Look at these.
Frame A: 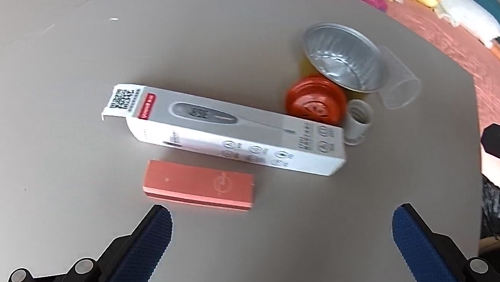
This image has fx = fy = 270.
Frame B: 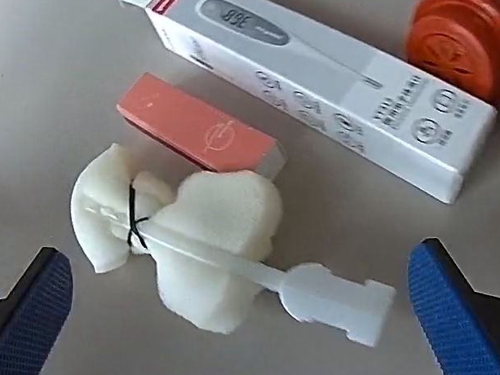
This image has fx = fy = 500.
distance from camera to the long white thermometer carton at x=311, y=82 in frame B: 6 inches
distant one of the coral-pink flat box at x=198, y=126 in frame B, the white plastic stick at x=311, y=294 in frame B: The coral-pink flat box
